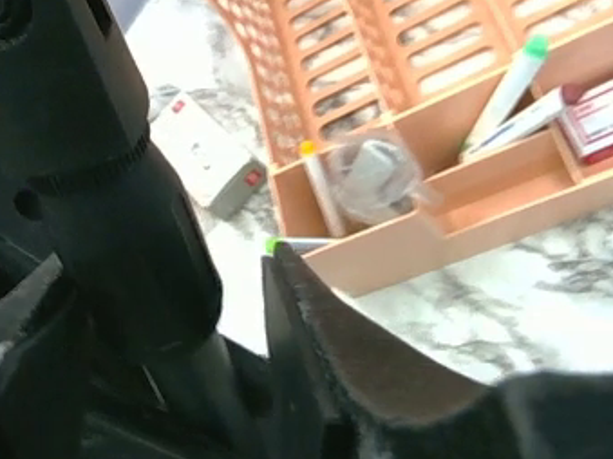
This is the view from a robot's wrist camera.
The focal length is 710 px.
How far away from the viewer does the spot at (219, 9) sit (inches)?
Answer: 19.3 in
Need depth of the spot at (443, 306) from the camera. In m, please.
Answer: 0.472 m
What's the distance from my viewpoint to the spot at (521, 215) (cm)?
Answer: 43.4 cm
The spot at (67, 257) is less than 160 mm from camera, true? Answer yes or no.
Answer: yes
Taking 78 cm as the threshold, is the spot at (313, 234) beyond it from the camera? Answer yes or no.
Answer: no
